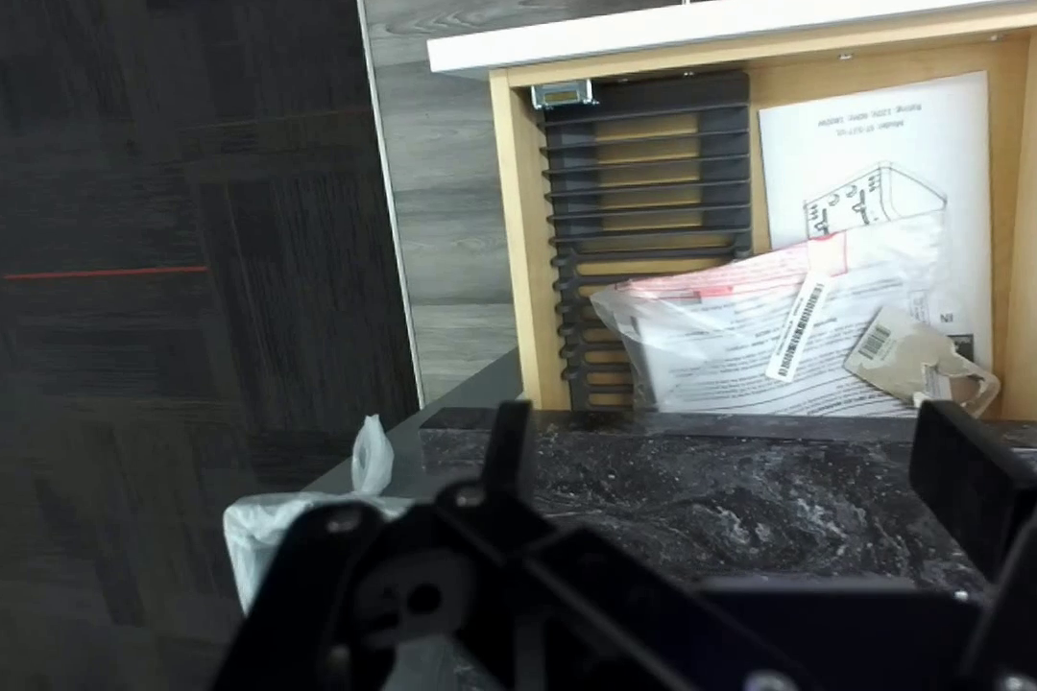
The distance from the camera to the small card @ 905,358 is 51.4 centimetres.
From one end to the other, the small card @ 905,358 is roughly 9.9 centimetres.
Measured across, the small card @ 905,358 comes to 5.4 centimetres.
